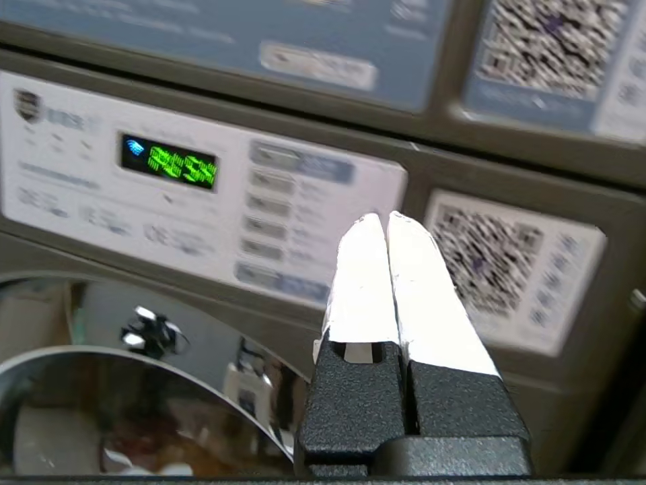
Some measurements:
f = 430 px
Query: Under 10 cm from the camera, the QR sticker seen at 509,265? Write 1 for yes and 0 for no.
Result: 0
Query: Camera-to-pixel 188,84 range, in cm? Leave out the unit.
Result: 27.2
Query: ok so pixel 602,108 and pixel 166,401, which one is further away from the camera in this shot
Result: pixel 166,401
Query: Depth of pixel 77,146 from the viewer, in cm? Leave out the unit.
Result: 30.5
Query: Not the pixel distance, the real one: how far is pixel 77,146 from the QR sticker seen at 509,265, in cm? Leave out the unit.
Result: 29.4
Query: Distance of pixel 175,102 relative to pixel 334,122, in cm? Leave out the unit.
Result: 10.1
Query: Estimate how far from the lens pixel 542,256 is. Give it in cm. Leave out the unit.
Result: 25.5
